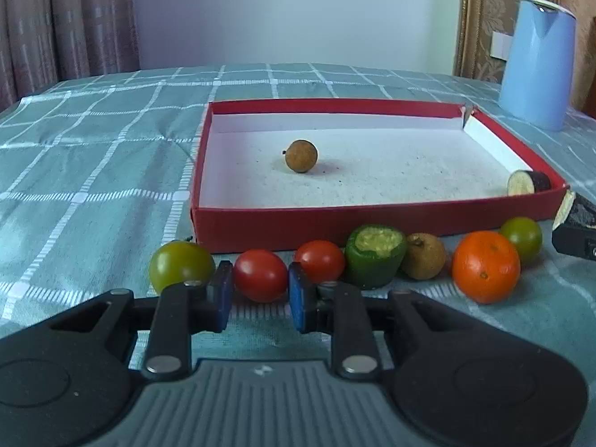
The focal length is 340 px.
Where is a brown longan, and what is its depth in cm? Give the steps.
Pixel: (301, 156)
Opposite edges: (289, 168), (313, 144)
Apparent size = sqrt((313 - 289)^2 + (168 - 144)^2) = 34 px
Real size: about 2.7 cm
Distance from the camera = focal length * real size / apparent size = 340 * 2.7 / 34 = 27.0 cm
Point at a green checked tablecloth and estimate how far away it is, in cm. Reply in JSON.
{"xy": [61, 182], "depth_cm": 26.7}
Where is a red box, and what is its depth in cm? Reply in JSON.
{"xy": [362, 218], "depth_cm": 18.5}
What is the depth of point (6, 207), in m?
0.23
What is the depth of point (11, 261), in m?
0.18
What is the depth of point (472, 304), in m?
0.16
